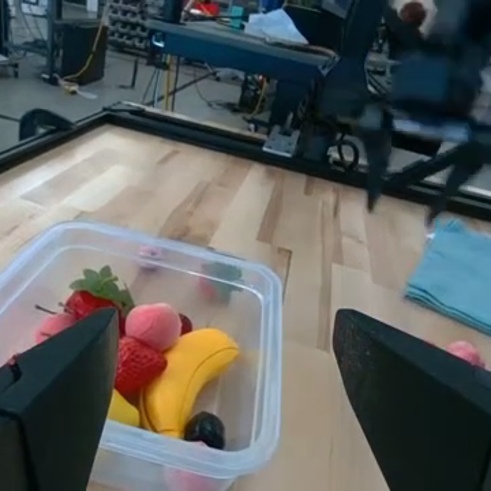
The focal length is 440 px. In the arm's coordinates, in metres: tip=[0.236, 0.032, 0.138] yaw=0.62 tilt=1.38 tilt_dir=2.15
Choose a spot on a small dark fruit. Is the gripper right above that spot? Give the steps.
Small dark fruit: at (205, 430)
Spot straight below the gripper: below the image
Error right in the image ~ 0.024 m
Error up in the image ~ 0.087 m
Image right, in the arm's axes = (cos(yaw), sin(yaw)) = (cos(0.62), sin(0.62)) = (0.814, 0.581)
Image up, in the arm's axes = (-sin(yaw), cos(yaw)) = (-0.581, 0.814)
Move = error right * image right + error up * image up = 0.024 * (0.814, 0.581) + 0.087 * (-0.581, 0.814) = (-0.031, 0.085) m
Target = tip + move = (0.236, 0.032) + (-0.031, 0.085) = (0.205, 0.117) m
Length of the move = sqrt((-0.031)**2 + 0.085**2) = 0.090 m
Lined up (within 0.02 m)? 0.090 >= 0.02, so no
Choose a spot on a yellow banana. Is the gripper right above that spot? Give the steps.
Yellow banana: at (187, 382)
Spot straight below the gripper: below the image
Error right in the image ~ 0.013 m
Error up in the image ~ 0.118 m
Image right, in the arm's axes = (cos(yaw), sin(yaw)) = (cos(0.62), sin(0.62)) = (0.814, 0.581)
Image up, in the arm's axes = (-sin(yaw), cos(yaw)) = (-0.581, 0.814)
Move = error right * image right + error up * image up = 0.013 * (0.814, 0.581) + 0.118 * (-0.581, 0.814) = (-0.058, 0.104) m
Target = tip + move = (0.236, 0.032) + (-0.058, 0.104) = (0.178, 0.136) m
Length of the move = sqrt((-0.058)**2 + 0.104**2) = 0.119 m
Lined up (within 0.02 m)? 0.119 >= 0.02, so no
